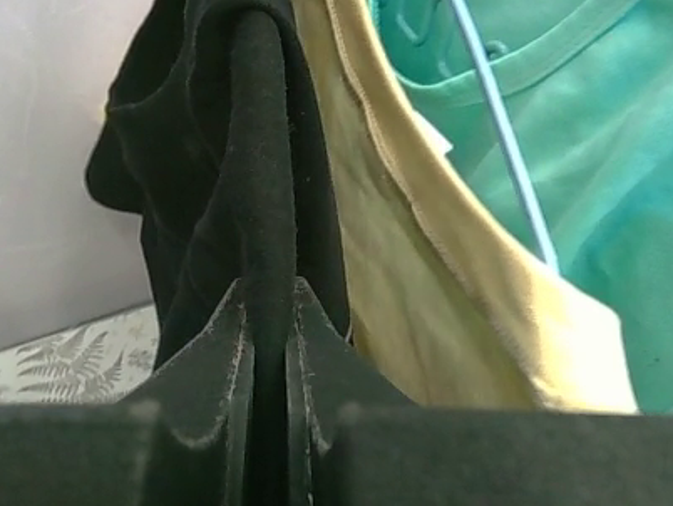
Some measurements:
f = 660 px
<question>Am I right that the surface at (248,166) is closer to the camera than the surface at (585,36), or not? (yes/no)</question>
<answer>yes</answer>
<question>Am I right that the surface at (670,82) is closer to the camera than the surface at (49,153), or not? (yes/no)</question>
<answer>yes</answer>
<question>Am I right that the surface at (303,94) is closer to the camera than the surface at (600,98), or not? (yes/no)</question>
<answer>yes</answer>
